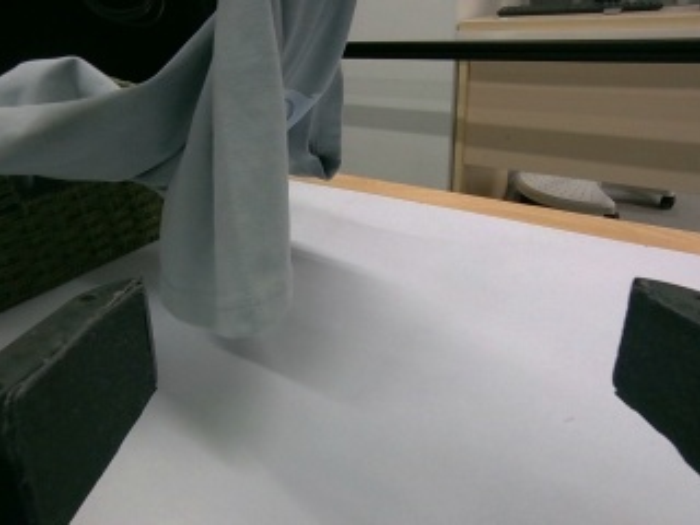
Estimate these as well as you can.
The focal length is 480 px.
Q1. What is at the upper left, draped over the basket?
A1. It is a light grey-blue piece of clothing.

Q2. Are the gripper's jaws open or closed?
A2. The gripper's jaws are wide open.

Q3. Tell me how far into the scene the spot at pixel column 598, row 71 sits, measured from the camera.
A3. 124.7 cm

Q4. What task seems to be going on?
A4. A piece of clothing seems to be being moved into or out of a woven basket.

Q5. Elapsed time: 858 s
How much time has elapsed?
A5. 858 seconds

Q6. Depth check: which is nearer the camera, the spot at pixel column 510, row 491 or the spot at pixel column 449, row 57?
A6. the spot at pixel column 510, row 491

